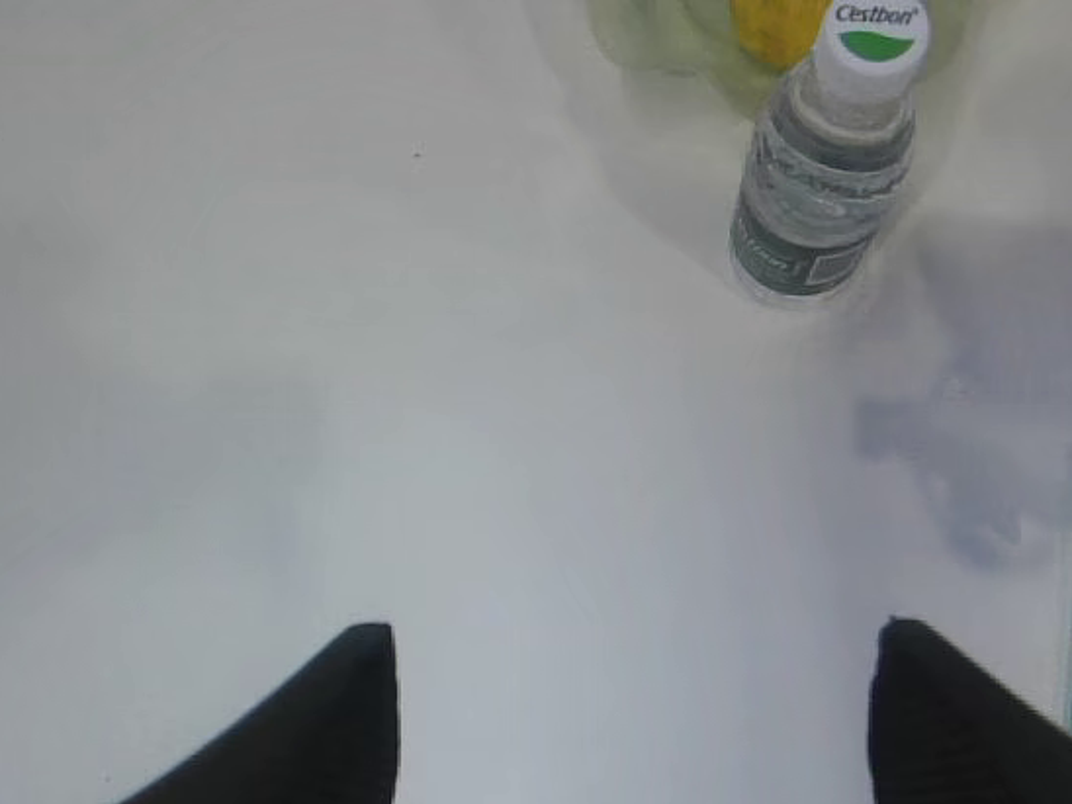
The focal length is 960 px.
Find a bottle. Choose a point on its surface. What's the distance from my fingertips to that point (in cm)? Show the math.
Where the fingertips would meet: at (634, 692), depth ≈ 12.0 cm
Bottle: at (834, 132), depth ≈ 31.9 cm
Ahead = object depth - fingertip depth = 31.9 - 12.0 = 19.9 cm
Right of the fingertips ≈ 6.9 cm
Down from the fingertips ≈ -13.3 cm
Distance = √(ahead² + right² + down²) = √(19.9² + 6.9² + (-13.3)²) = 24.9 cm
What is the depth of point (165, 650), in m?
0.435
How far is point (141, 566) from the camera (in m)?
0.443
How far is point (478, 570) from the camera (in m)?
0.437
